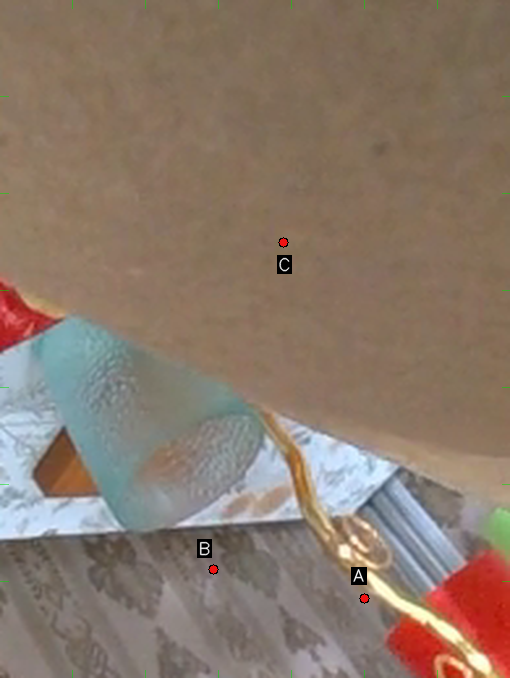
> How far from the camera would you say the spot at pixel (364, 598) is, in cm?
85.4 centimetres
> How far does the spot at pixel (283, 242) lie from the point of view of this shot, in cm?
6.6 centimetres
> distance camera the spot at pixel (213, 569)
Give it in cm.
73.9 centimetres
